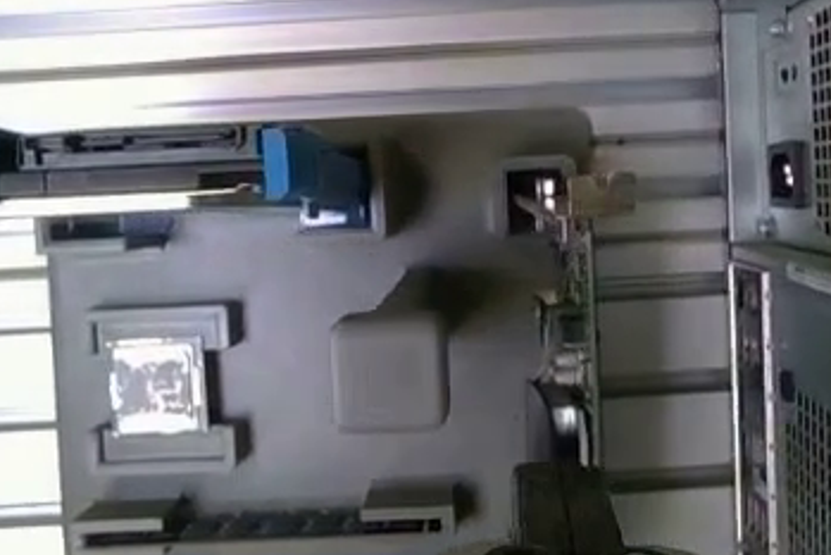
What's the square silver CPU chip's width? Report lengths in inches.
1.4

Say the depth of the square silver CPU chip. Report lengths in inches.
14.2

